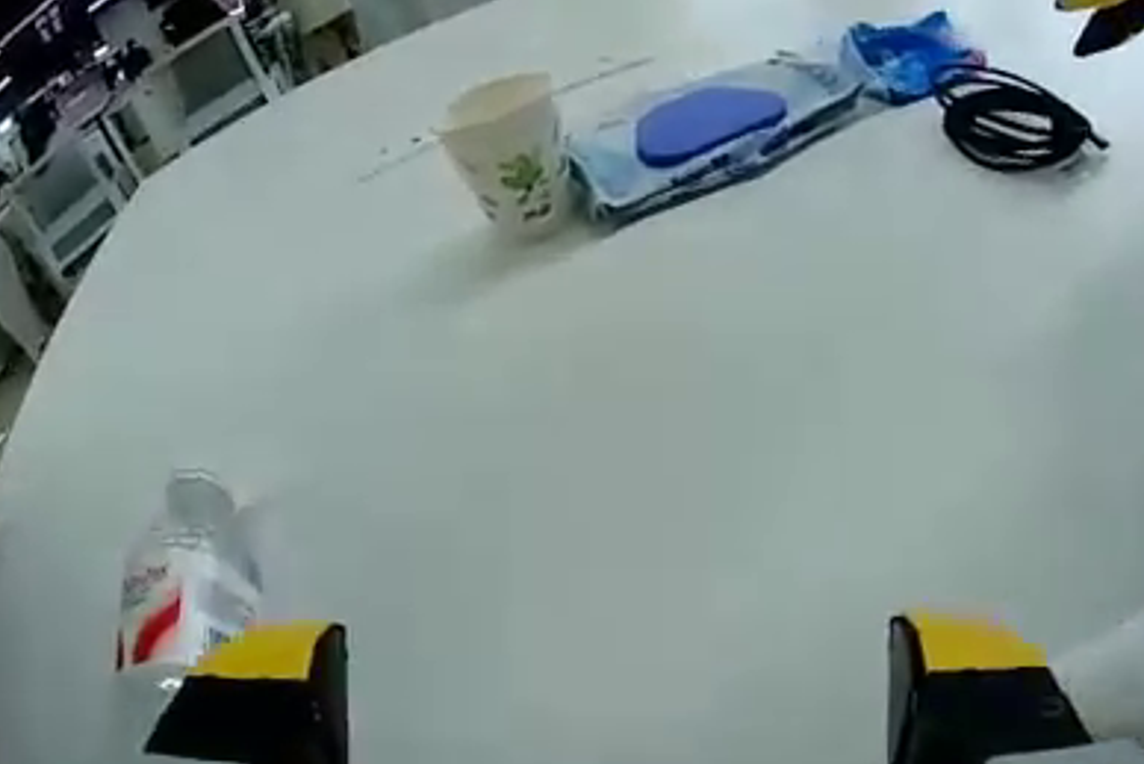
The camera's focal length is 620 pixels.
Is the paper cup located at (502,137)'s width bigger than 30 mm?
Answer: yes
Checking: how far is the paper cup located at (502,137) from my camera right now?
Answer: 307 mm
